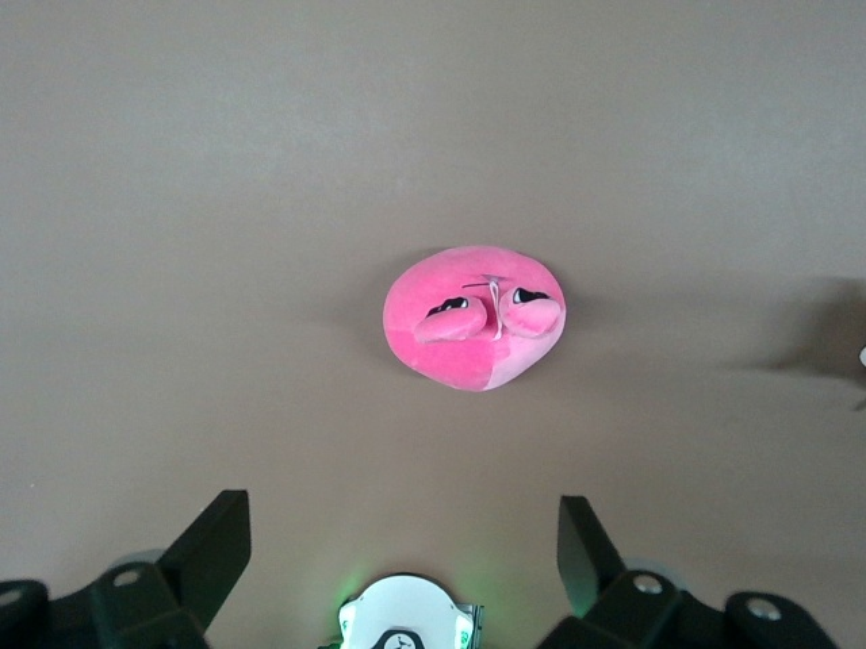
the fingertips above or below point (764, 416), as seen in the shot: Below
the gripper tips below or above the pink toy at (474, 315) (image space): Below
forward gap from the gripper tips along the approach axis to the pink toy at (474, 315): 27.7 cm
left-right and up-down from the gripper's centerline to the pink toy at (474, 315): Right by 4.1 cm; up by 5.0 cm
